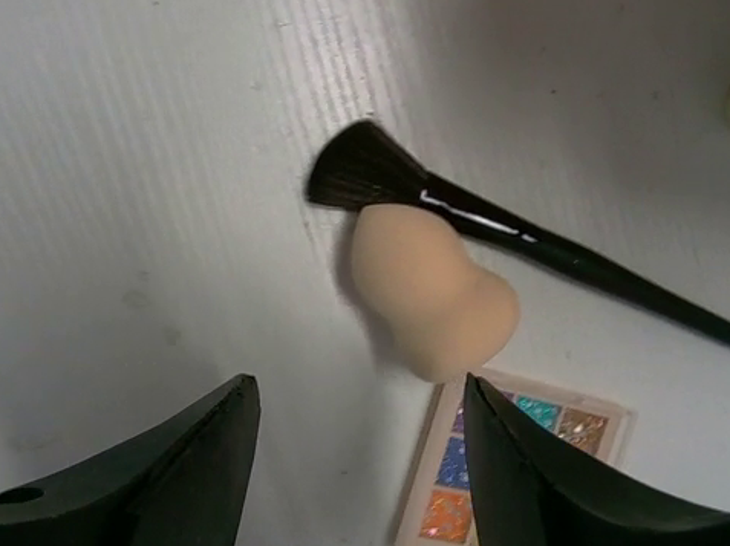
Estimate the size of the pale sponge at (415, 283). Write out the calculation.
Physical span ~ 5.5 cm
Opposite edges: (356, 224), (489, 357)
Apparent span = sqrt((489 - 356)**2 + (357 - 224)**2) = 188 px
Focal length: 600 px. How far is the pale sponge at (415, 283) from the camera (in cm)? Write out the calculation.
Distance = focal length * physical span / apparent span = 600 * 5.5 / 188 = 17.6 cm
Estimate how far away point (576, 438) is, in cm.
21.5
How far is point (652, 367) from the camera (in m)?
0.220
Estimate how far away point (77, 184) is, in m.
0.171
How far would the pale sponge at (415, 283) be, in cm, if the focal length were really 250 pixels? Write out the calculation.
Distance = focal length * physical span / apparent span = 250 * 5.5 / 188 = 7.3 cm
